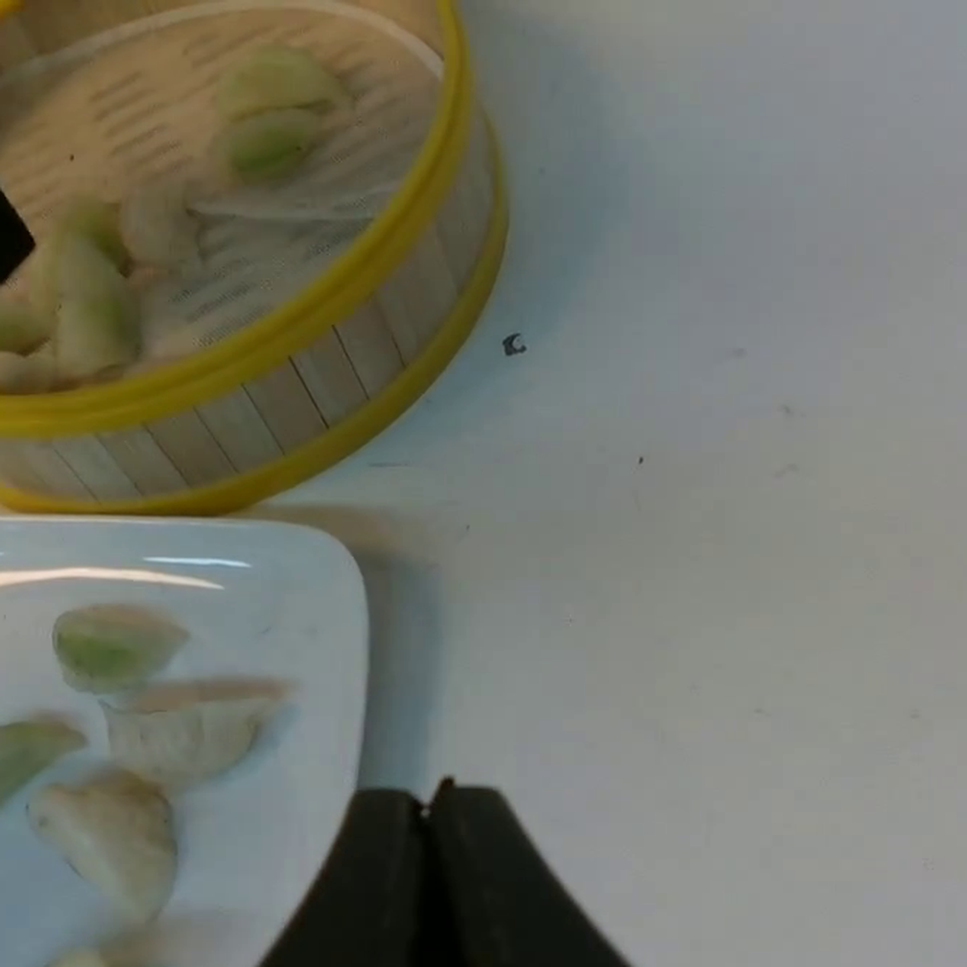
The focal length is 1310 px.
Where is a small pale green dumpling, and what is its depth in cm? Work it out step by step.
Location: (279, 77)
Edge pixels: (218, 87), (330, 72)
Apparent size = √((330 - 218)² + (87 - 72)²) = 113 px
True size ≈ 4.6 cm
Depth = focal length · true size / apparent size = 1310 · 4.6 / 113 = 53.3 cm
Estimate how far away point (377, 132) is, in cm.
49.8
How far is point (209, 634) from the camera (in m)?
0.437
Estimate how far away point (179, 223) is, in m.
0.504
